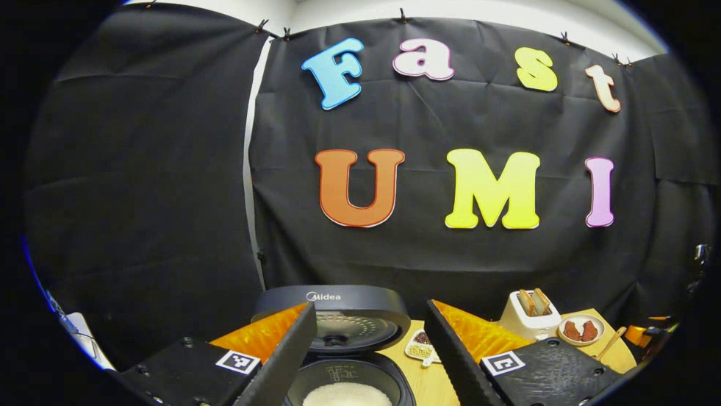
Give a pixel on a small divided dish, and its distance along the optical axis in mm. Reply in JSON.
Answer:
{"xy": [422, 347], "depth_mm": 491}

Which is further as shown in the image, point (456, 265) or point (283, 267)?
point (283, 267)

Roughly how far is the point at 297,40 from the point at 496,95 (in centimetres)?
87.1

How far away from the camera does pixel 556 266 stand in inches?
23.00

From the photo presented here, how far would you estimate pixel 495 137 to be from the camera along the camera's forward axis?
65.4cm

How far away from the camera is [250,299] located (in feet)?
2.611

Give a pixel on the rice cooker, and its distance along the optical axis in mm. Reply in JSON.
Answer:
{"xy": [349, 377], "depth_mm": 338}

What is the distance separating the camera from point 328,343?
0.311m

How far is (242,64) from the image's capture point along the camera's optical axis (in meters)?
0.689

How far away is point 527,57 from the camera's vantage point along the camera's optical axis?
55.1cm

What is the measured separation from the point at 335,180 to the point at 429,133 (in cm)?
36.7

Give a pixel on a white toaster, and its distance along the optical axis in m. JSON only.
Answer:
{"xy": [531, 313], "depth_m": 0.388}

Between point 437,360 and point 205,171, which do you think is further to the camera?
point 205,171

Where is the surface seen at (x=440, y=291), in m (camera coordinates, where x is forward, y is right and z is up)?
(0.697, 0.262, -0.337)

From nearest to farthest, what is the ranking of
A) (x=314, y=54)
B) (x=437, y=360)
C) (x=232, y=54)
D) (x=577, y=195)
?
(x=437, y=360) < (x=577, y=195) < (x=232, y=54) < (x=314, y=54)

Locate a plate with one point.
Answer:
(581, 330)

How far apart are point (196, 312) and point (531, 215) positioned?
3.934 feet

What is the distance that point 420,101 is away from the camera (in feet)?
2.352

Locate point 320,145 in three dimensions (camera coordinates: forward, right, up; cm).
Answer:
(80.8, -14.4, 23.0)

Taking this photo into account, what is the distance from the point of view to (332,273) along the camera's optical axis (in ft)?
2.601

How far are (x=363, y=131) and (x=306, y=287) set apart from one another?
0.666 metres
